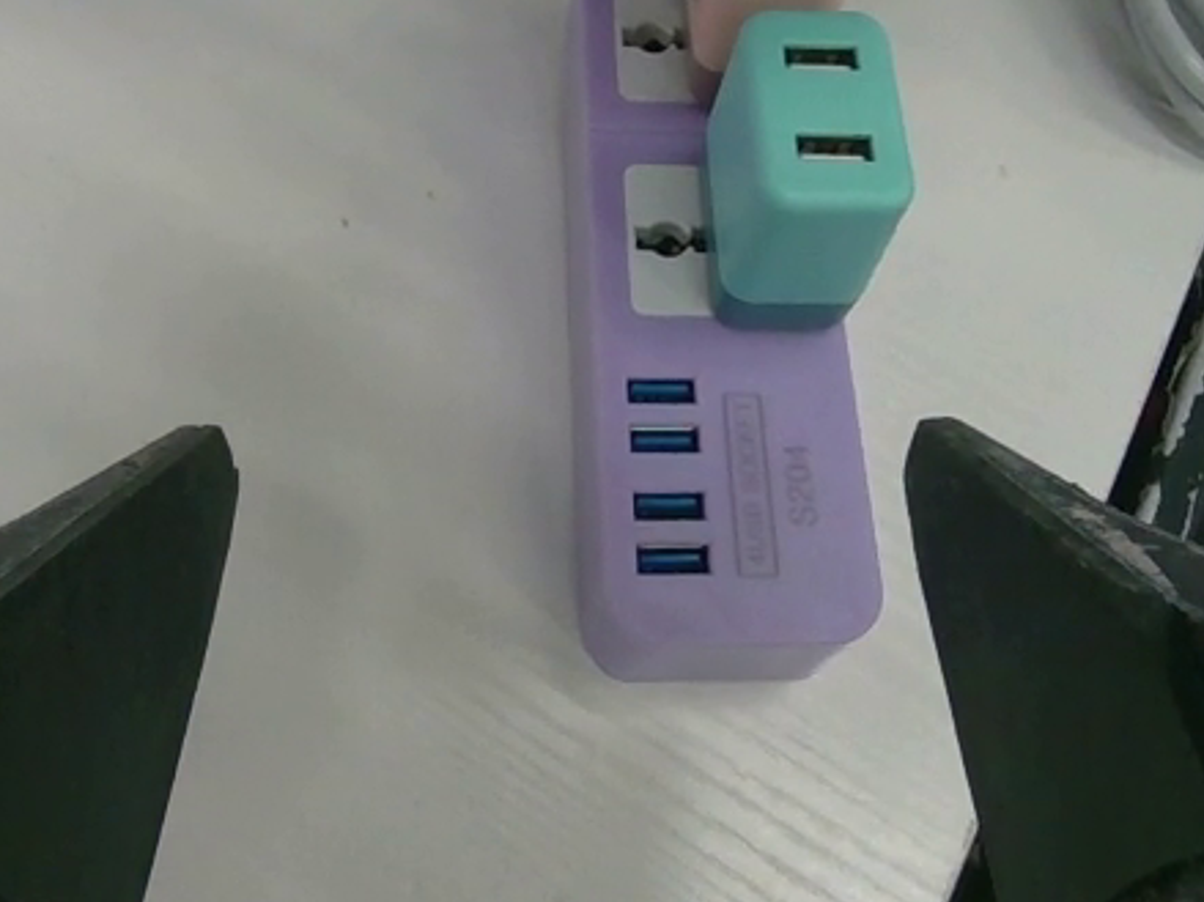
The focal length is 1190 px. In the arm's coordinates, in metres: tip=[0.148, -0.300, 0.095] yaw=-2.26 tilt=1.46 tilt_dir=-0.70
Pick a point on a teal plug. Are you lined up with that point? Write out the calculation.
Teal plug: pixel (804, 130)
Going straight down, the gripper lands at: (523, 648)
Offset right in the image ≈ 0.038 m
Offset up in the image ≈ 0.060 m
Image right, in the arm's axes = (cos(yaw), sin(yaw)) = (cos(-2.26), sin(-2.26)) = (-0.636, -0.772)
Image up, in the arm's axes = (-sin(yaw), cos(yaw)) = (0.772, -0.636)
Move = offset right × image right + offset up × image up = 0.038 × (-0.636, -0.772) + 0.060 × (0.772, -0.636) = (0.022, -0.067) m
Goal = tip + move = (0.148, -0.300) + (0.022, -0.067) = (0.170, -0.367) m
Distance to move = √(0.022² + (-0.067)²) = 0.071 m
Lined up (within 0.02 m)? 0.071 ≥ 0.02, so no
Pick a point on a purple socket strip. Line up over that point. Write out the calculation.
Purple socket strip: pixel (725, 514)
Going straight down, the gripper lands at: (523, 648)
Offset right in the image ≈ 0.033 m
Offset up in the image ≈ 0.015 m
Image right, in the arm's axes = (cos(yaw), sin(yaw)) = (cos(-2.26), sin(-2.26)) = (-0.636, -0.772)
Image up, in the arm's axes = (-sin(yaw), cos(yaw)) = (0.772, -0.636)
Move = offset right × image right + offset up × image up = 0.033 × (-0.636, -0.772) + 0.015 × (0.772, -0.636) = (-0.009, -0.035) m
Goal = tip + move = (0.148, -0.300) + (-0.009, -0.035) = (0.139, -0.335) m
Distance to move = √((-0.009)² + (-0.035)²) = 0.036 m
Already lined up (within 0.02 m)? 0.036 ≥ 0.02, so no
